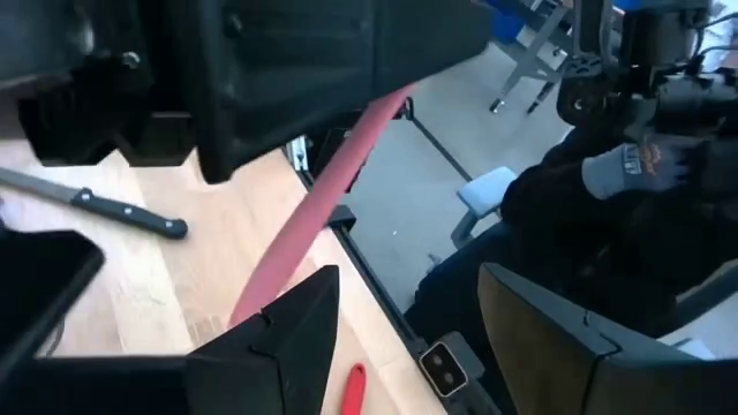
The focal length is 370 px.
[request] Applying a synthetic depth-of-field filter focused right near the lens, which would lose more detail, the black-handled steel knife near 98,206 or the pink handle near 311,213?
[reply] the black-handled steel knife
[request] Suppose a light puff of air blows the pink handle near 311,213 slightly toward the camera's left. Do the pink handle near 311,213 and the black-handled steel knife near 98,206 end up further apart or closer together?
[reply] closer together
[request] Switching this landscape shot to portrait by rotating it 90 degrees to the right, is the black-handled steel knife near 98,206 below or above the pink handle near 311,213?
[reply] above
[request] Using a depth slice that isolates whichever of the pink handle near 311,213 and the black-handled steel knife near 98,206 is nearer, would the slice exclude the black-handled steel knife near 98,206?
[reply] yes
